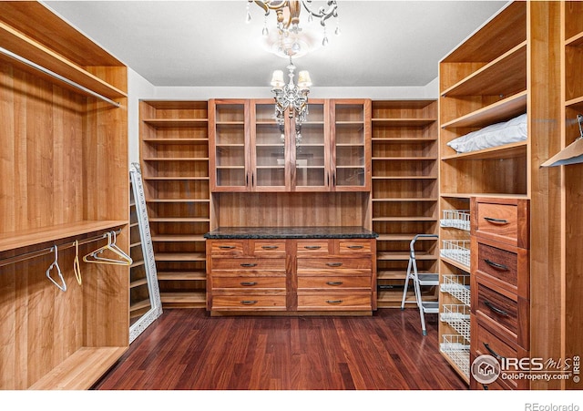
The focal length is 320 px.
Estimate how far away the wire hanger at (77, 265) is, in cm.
197.4
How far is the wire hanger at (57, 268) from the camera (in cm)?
177.4
